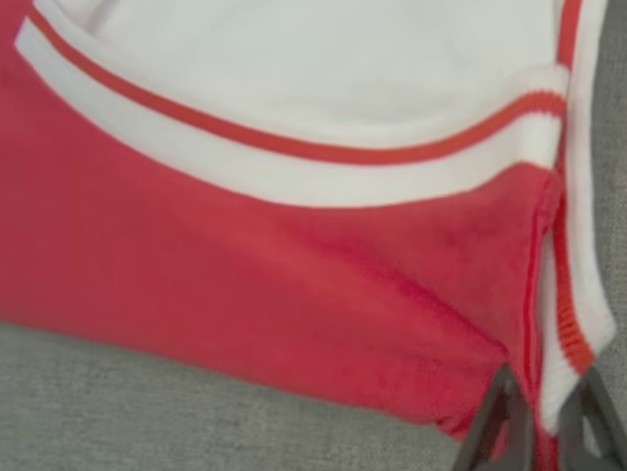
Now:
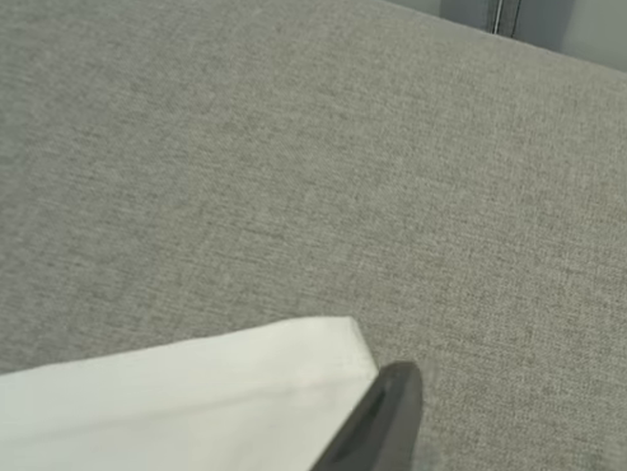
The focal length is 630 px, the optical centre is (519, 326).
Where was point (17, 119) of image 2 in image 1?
out of view
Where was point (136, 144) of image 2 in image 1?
out of view
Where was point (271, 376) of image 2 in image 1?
out of view
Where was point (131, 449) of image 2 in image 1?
out of view
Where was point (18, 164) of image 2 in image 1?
out of view
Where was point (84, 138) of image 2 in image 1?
out of view
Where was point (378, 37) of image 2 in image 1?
out of view
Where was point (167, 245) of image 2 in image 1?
out of view
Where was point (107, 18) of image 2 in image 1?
out of view
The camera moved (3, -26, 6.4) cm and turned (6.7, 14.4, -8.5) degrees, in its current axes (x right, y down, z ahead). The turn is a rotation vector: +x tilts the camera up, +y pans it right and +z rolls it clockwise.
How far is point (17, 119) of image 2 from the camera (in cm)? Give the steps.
Same point in image 1: out of view, so can't triangulate
Depth ≈ 18.1 cm
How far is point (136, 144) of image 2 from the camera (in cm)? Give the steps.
Same point in image 1: out of view, so can't triangulate
Depth ≈ 18.5 cm
